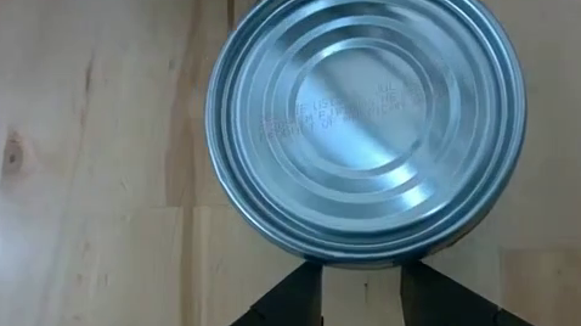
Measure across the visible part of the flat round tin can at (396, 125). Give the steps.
Physical span ≈ 7.5 cm
Opposite edges: (206, 125), (524, 125)
Apparent span = 524 - 206 = 318 px
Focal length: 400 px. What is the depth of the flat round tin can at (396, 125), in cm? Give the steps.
Distance from the camera = focal length * physical span / apparent span = 400 * 7.5 / 318 = 9.4 cm
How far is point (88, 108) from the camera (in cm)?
14.5
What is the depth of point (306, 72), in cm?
10.0
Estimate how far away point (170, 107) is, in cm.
14.1
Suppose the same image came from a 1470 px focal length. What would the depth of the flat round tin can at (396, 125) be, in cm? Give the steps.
Distance from the camera = focal length * physical span / apparent span = 1470 * 7.5 / 318 = 34.7 cm
